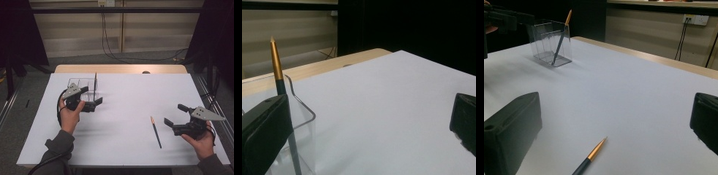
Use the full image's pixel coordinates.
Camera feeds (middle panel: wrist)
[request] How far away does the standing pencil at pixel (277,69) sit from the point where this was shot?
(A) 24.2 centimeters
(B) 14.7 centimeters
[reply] (B) 14.7 centimeters
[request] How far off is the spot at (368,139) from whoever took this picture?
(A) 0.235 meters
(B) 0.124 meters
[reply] (A) 0.235 meters
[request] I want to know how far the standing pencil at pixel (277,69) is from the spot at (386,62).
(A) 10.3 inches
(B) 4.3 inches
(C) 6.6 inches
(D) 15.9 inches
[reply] (D) 15.9 inches
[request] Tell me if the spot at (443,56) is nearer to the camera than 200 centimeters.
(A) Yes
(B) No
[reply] (A) Yes
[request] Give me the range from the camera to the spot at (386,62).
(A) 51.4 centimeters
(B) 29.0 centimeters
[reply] (A) 51.4 centimeters
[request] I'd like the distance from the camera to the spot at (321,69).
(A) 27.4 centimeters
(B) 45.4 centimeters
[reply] (B) 45.4 centimeters
